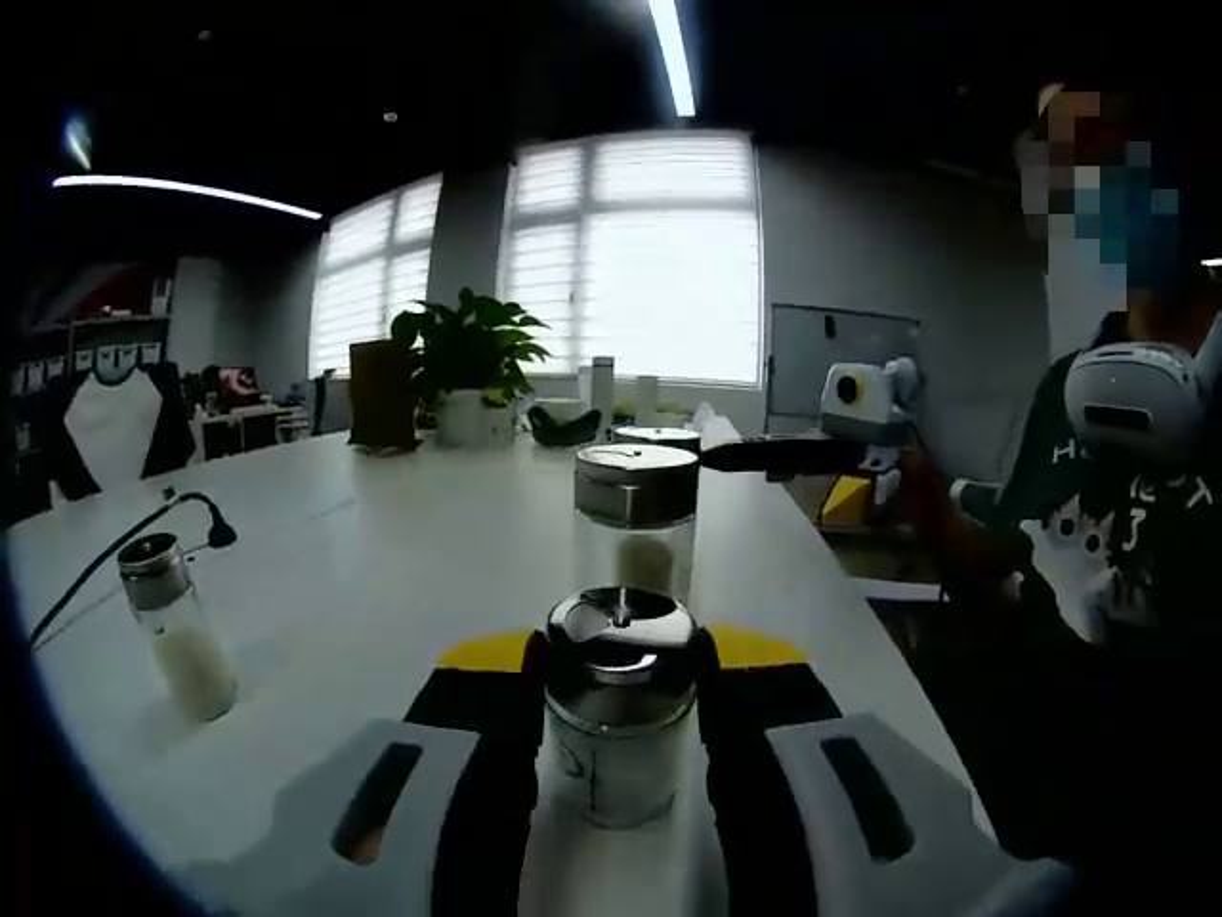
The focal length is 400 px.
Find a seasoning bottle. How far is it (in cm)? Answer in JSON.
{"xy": [634, 491], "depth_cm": 15.6}
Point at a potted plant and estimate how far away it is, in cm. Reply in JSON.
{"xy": [472, 344], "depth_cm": 81.9}
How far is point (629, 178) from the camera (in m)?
2.182
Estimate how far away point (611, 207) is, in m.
2.244
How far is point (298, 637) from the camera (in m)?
0.174
